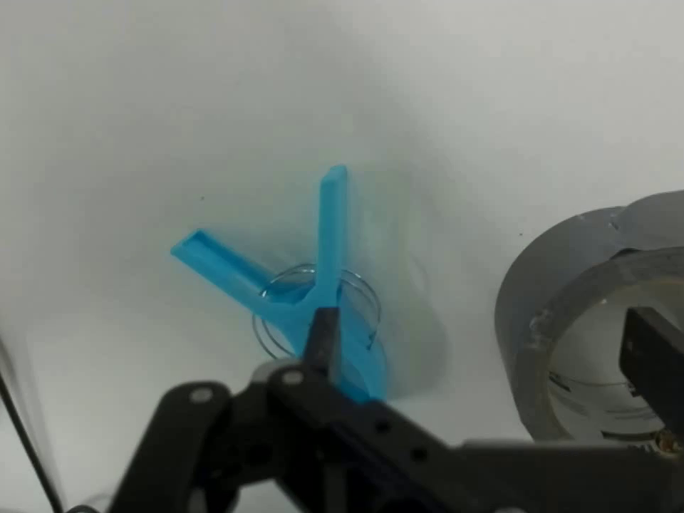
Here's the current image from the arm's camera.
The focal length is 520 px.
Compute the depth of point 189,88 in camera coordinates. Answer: 21.7 cm
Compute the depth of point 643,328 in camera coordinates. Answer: 14.0 cm
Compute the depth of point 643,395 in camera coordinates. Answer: 14.1 cm
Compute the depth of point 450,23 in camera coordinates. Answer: 19.4 cm
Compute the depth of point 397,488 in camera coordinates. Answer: 7.9 cm
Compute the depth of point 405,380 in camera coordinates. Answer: 25.8 cm
